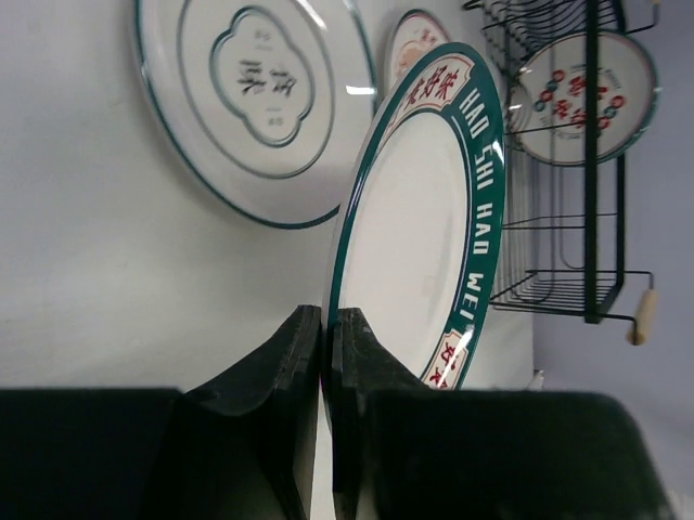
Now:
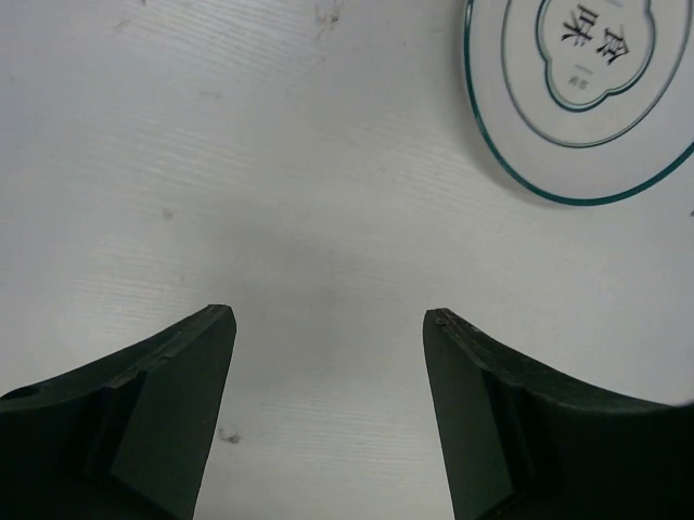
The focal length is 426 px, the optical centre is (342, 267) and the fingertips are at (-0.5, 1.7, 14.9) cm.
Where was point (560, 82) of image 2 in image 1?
[262, 128]
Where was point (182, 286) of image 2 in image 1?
out of view
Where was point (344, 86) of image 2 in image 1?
[37, 185]
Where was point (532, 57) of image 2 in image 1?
[229, 118]
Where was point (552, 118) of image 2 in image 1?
[268, 159]
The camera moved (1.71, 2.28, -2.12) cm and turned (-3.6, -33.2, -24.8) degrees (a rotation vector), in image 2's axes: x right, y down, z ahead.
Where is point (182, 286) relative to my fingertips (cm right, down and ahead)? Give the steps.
In image 1: out of view, so can't triangulate
Depth by eye ≈ 25.1 cm
Right of the camera = (x - centre x) × depth / focal length = (182 - 342) × 25.1 / 426 = -9.4 cm
Down from the camera = (y - centre y) × depth / focal length = (286 - 267) × 25.1 / 426 = 1.1 cm
From the fingertips = (right, down, depth) - fingertips = (-9.4, 1.1, 25.1) - (-0.5, 1.7, 14.9) = (-8.9, -0.6, 10.2) cm
Between the fingers? no
